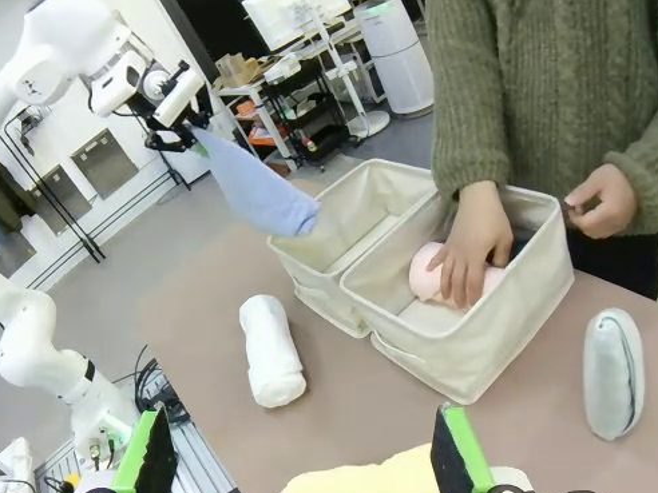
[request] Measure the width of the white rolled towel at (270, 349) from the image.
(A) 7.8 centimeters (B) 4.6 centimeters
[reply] (A)
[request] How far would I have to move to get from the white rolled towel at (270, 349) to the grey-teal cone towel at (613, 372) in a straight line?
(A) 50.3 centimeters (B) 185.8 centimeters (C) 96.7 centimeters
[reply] (A)
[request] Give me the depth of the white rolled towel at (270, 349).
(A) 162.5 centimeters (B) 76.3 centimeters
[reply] (B)
